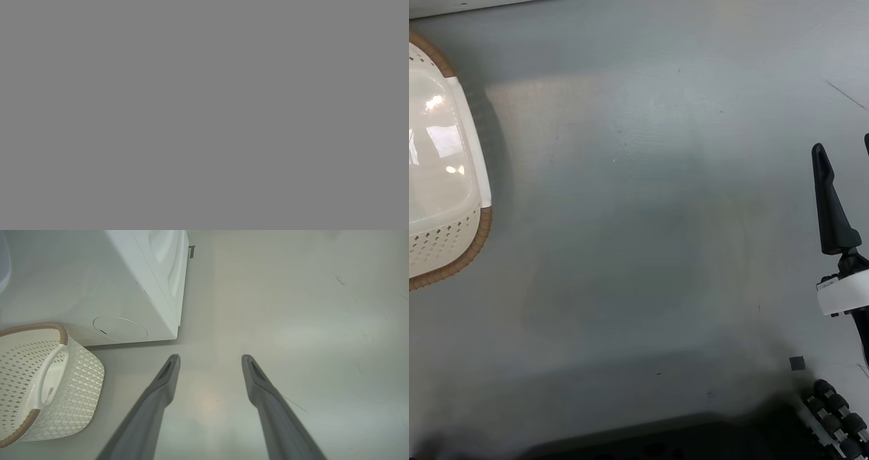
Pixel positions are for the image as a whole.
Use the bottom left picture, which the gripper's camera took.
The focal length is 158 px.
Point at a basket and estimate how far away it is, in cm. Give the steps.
Pixel: (80, 380)
Endpoints: (52, 323), (52, 438)
Size in pixels = 438 - 323 = 115 px
True size ≈ 23.2 cm
Distance from the camera = focal length × true size / size in pixels = 158 × 23.2 / 115 = 31.9 cm
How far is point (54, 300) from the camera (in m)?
0.274
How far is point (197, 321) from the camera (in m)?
0.462
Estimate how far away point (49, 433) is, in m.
0.280
